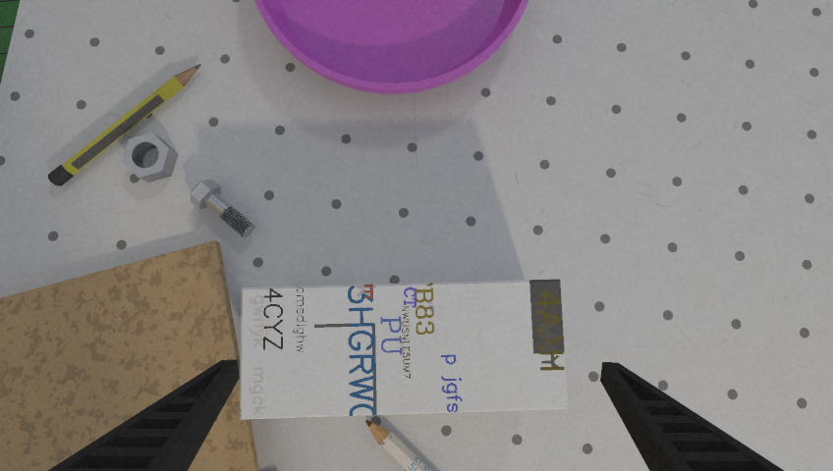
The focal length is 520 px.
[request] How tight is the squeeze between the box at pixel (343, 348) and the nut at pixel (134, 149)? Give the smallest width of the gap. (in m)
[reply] 0.076
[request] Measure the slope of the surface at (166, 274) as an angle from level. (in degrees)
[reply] 9
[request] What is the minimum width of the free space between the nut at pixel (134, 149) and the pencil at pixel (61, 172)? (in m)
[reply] 0.007
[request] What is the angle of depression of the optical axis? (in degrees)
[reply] 83
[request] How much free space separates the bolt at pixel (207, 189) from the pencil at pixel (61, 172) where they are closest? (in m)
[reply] 0.045
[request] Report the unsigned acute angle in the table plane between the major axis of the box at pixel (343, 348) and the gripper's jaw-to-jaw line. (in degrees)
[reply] 2
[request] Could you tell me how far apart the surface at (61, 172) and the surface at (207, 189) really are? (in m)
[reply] 0.071
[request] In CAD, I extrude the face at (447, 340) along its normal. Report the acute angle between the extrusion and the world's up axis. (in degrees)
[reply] 0
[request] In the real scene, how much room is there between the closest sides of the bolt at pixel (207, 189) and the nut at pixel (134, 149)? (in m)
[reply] 0.017
